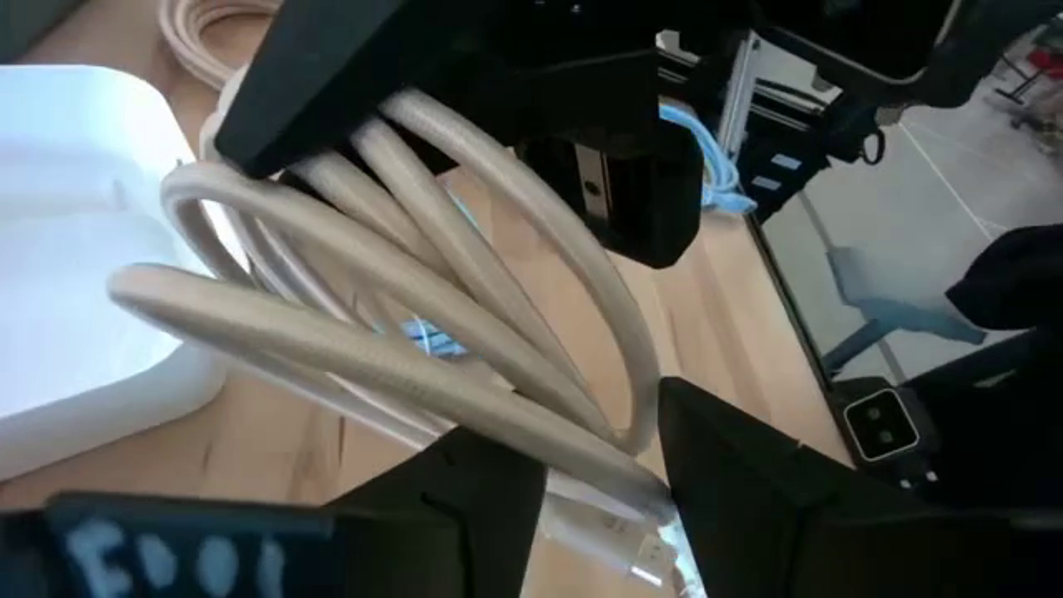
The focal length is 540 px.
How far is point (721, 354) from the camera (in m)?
0.396
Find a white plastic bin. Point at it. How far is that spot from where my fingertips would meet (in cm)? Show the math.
Where the fingertips would meet: at (586, 398), depth ≈ 11.0 cm
White plastic bin: at (93, 132), depth ≈ 24.1 cm
Ahead = object depth − fingertip depth = 24.1 − 11.0 = 13.1 cm
Right of the fingertips ≈ -21.1 cm
Down from the fingertips ≈ -9.7 cm
Distance = √(ahead² + right² + down²) = √(13.1² + (-21.1)² + (-9.7)²) = 26.7 cm
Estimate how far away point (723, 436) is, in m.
0.077
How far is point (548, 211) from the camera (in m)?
0.085
